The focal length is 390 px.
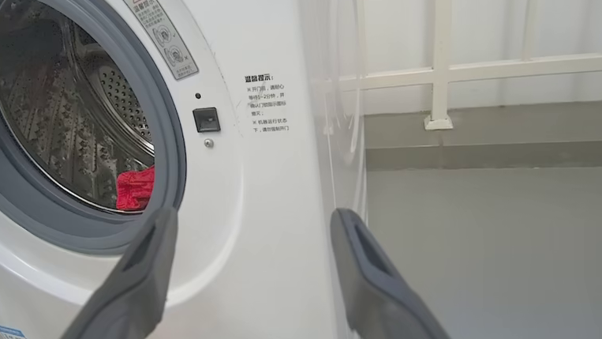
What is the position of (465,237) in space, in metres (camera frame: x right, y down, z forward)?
(0.330, 0.137, 0.845)

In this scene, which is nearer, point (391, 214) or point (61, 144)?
point (61, 144)

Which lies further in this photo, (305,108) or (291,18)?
(305,108)

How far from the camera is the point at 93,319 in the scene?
6.8 centimetres

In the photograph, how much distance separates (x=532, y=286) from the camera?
72.6 cm

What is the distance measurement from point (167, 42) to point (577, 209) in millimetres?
901

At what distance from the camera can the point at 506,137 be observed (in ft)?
3.376

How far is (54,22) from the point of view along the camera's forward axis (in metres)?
0.621

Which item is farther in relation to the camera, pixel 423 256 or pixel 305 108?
pixel 423 256

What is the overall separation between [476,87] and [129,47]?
104.4 cm

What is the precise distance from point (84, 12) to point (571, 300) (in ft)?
2.660

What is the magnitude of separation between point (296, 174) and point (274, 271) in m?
0.114

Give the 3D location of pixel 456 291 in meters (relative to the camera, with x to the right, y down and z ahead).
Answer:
(0.271, 0.214, 0.735)

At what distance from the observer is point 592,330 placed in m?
0.641

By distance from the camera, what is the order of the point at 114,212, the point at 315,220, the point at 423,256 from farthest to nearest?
the point at 423,256, the point at 114,212, the point at 315,220

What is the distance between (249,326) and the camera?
1.409ft

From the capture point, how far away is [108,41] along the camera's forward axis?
306 millimetres

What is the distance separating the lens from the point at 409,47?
1038mm

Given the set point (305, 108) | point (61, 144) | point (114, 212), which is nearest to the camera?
point (305, 108)

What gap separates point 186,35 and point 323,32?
0.117 metres

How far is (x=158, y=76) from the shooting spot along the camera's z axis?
32.4 centimetres

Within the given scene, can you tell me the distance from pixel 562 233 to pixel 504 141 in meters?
0.274

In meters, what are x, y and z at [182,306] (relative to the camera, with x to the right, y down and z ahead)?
(-0.135, 0.157, 0.436)
